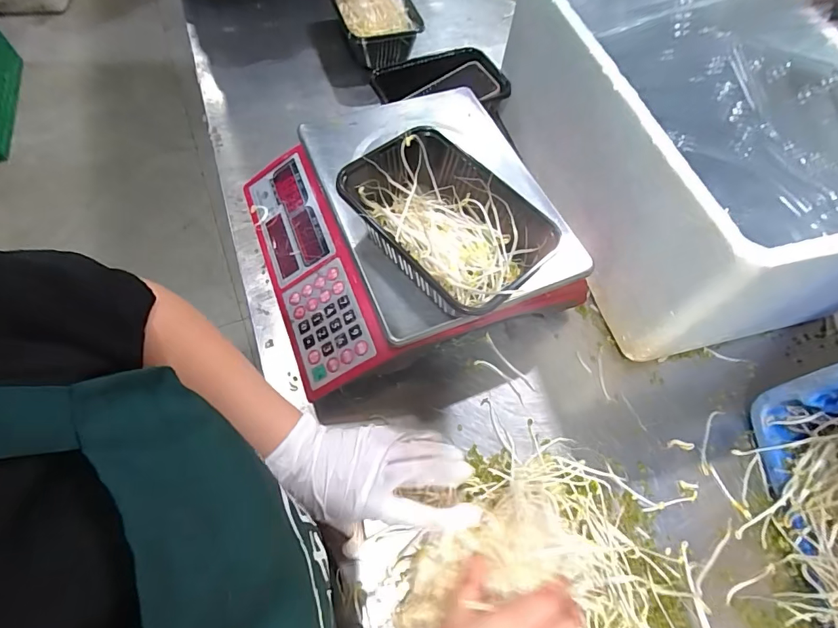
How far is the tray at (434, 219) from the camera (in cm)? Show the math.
Edge pixels: (372, 151), (522, 282)
Real span ≈ 18.1 cm
Apparent span = √((522 − 372)² + (282 − 151)²) = 199 px
Focal length ≈ 440 px
Depth = focal length × real span ÷ apparent span = 440 × 18.1 ÷ 199 = 40.0 cm
